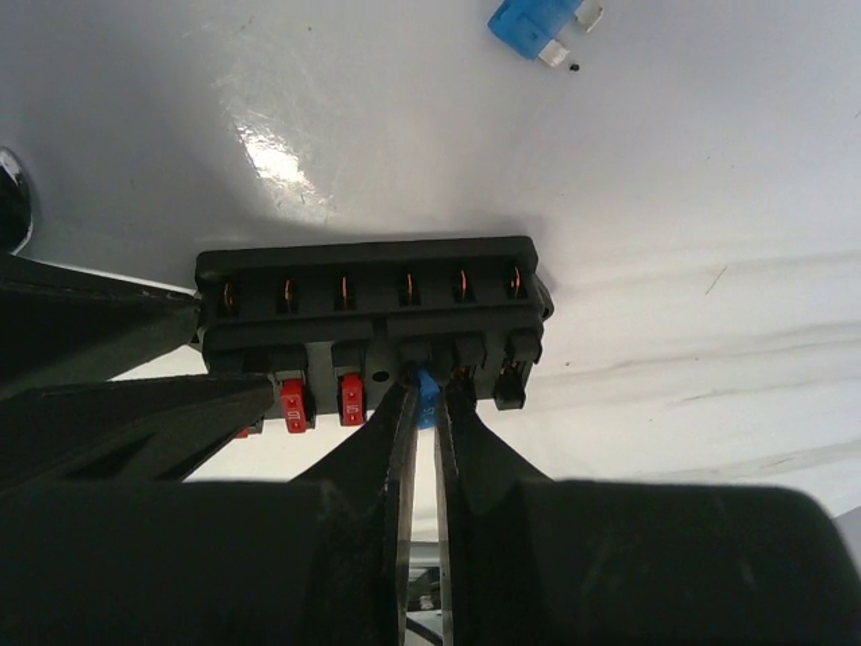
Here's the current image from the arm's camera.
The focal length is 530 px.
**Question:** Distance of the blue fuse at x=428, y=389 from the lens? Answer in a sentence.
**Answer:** It's 0.134 metres away.

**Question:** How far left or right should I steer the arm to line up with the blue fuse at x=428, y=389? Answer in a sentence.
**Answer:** That's 0.004 metres to the right.

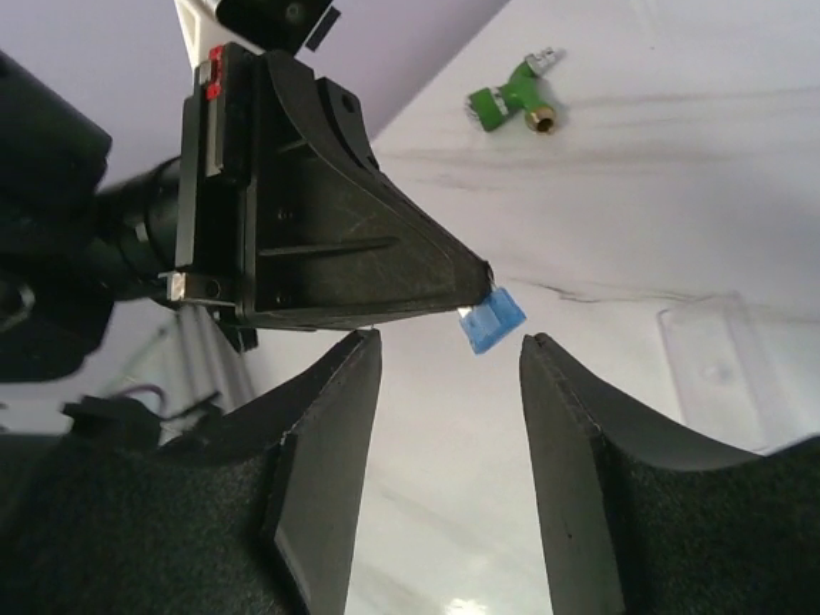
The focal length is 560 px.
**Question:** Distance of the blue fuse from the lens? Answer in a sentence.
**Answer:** It's 0.165 metres away.

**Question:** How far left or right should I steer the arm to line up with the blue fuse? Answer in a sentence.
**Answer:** That's 0.013 metres to the right.

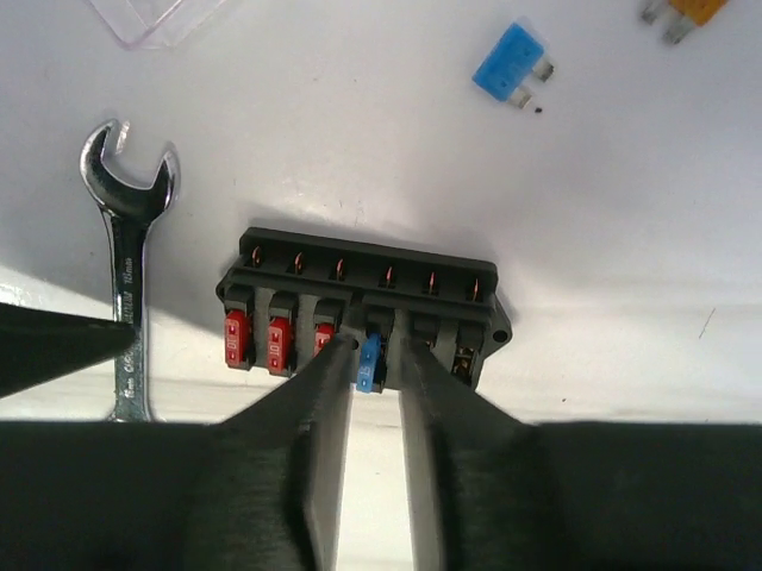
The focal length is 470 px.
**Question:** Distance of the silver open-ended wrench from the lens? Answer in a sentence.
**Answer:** It's 0.170 metres away.

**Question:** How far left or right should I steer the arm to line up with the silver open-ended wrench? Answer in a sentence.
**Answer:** That's 0.087 metres to the left.

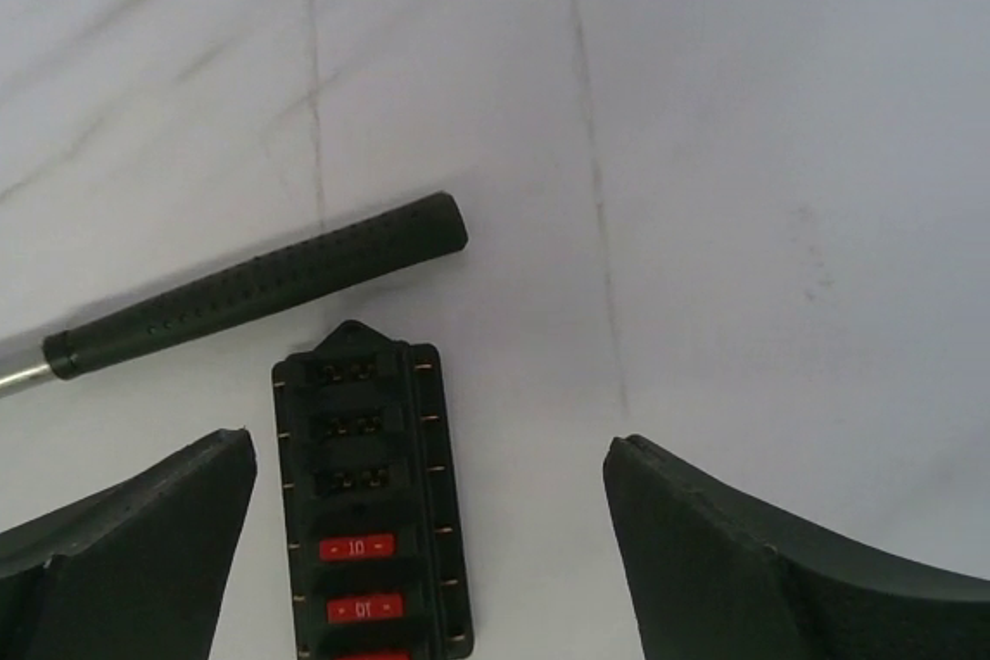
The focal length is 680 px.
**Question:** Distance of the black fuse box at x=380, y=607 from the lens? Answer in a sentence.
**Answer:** It's 0.193 metres away.

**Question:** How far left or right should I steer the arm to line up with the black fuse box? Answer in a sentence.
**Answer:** That's 0.012 metres to the left.

